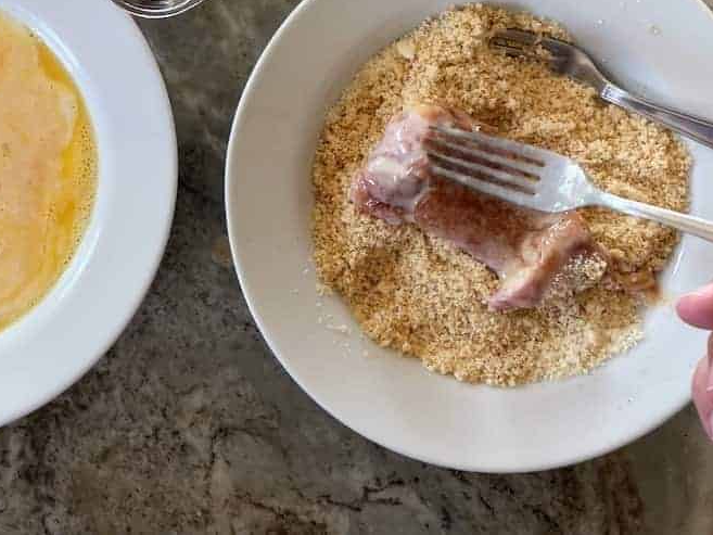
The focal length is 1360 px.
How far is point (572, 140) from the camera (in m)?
0.540
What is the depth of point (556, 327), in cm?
54.7
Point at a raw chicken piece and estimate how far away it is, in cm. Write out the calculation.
Pixel: (475, 217)
Edge pixels: (371, 152), (590, 284)
Apparent size = √((590 − 371)² + (284 − 152)²) = 256 px
Real size ≈ 10.0 cm
Depth = focal length × real size / apparent size = 1360 × 10.0 / 256 = 53.1 cm
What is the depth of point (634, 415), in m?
0.538
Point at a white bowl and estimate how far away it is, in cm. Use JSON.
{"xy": [622, 42], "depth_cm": 54.0}
